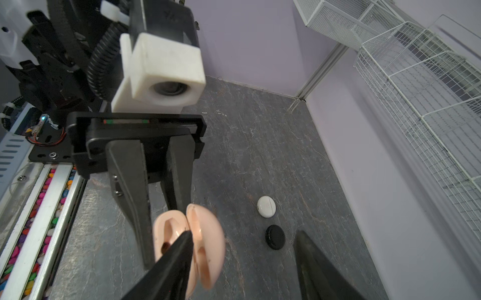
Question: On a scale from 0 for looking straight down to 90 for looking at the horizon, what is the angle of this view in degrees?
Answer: 39

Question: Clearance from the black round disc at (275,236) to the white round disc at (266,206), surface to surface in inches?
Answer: 0.8

